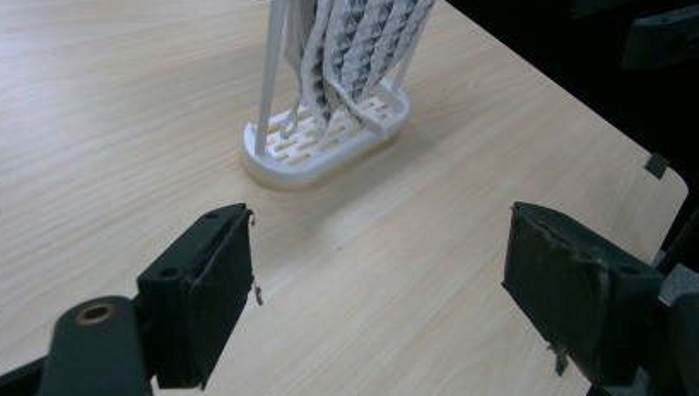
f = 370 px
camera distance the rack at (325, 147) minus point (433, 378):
7 centimetres
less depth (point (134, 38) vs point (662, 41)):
point (662, 41)
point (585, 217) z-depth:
36 centimetres
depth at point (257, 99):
34 centimetres
